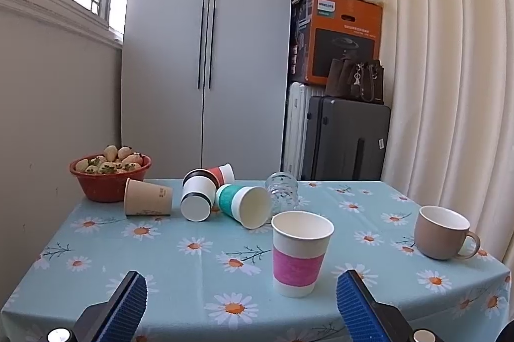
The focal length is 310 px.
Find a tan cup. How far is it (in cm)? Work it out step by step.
Location: (146, 197)
Opposite edges: (124, 197), (172, 197)
Span in pixels = 172 − 124 = 48 px
Physical span ≈ 8.8 cm
Distance from the camera = focal length × physical span / span in pixels = 310 × 8.8 / 48 = 56.8 cm
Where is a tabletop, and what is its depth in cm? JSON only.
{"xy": [222, 262], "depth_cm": 43.5}
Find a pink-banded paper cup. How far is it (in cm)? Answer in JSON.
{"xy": [300, 253], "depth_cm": 33.5}
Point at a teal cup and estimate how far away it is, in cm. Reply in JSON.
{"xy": [245, 205], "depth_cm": 52.1}
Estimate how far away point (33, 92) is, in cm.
74.8
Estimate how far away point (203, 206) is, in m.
0.542
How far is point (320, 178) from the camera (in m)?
1.537
